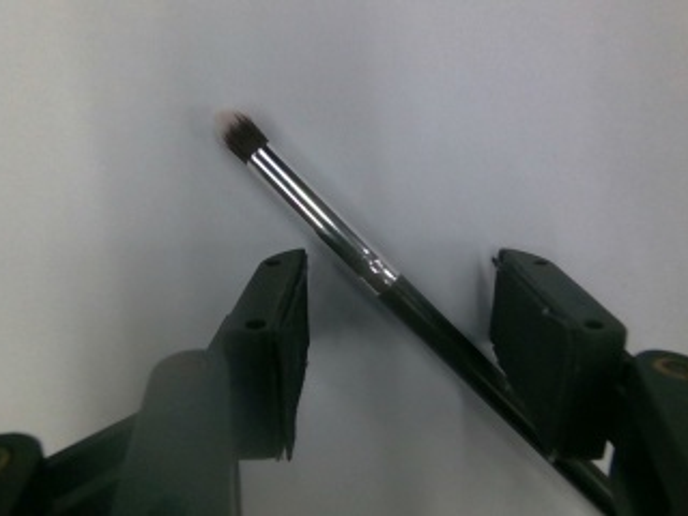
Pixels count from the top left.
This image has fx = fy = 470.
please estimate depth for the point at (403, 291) It's about 0.104 metres away.
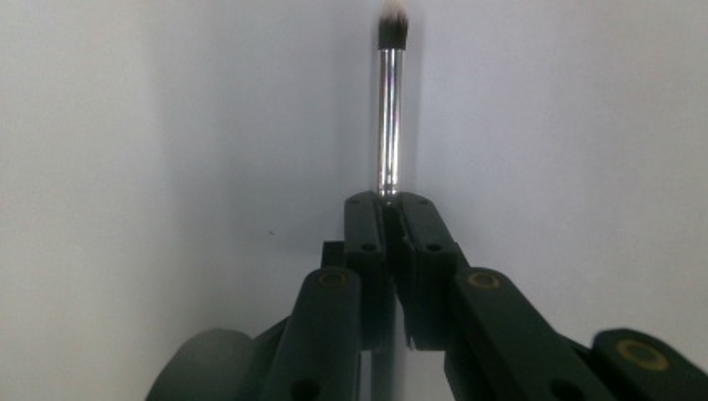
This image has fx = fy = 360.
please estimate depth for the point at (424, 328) It's about 0.075 metres away.
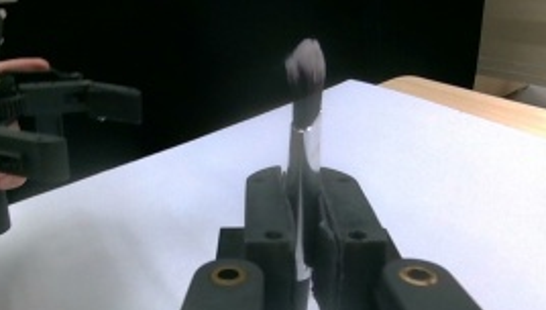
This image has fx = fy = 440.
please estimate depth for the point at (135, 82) It's about 0.924 metres away.
